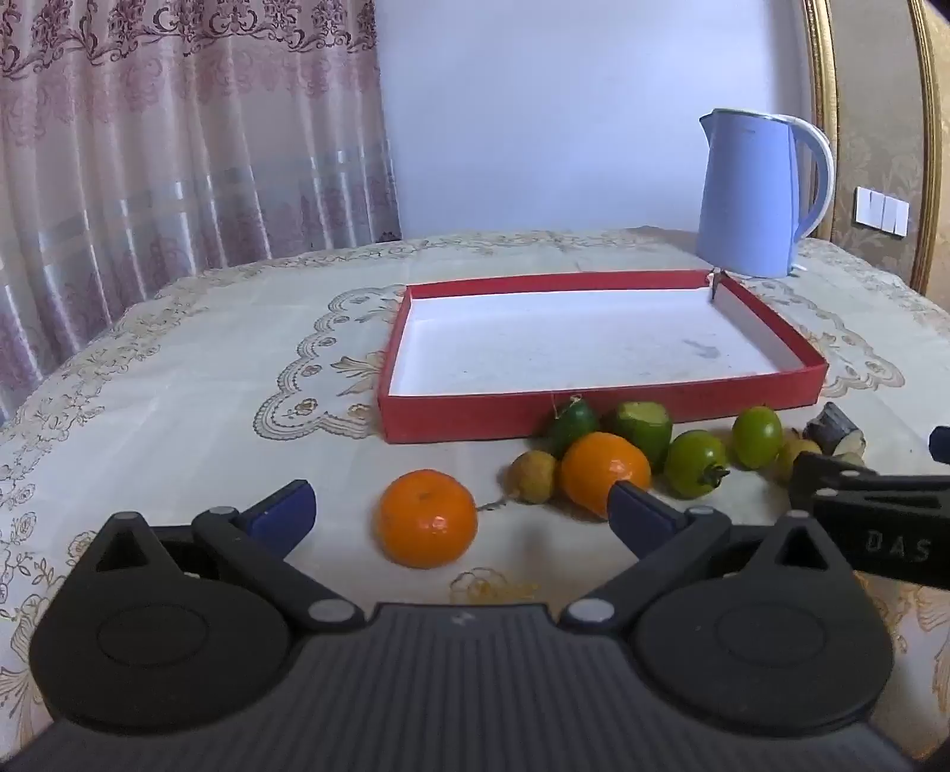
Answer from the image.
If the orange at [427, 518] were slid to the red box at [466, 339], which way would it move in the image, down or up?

Up.

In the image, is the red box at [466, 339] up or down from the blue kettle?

Down.

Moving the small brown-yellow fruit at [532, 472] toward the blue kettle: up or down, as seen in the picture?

Up.

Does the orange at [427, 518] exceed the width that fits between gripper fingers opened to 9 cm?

No.

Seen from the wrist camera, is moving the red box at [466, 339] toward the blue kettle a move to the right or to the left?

Right.

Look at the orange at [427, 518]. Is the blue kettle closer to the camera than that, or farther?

Farther.

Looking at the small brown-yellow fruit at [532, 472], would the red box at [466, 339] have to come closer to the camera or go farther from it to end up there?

Closer.

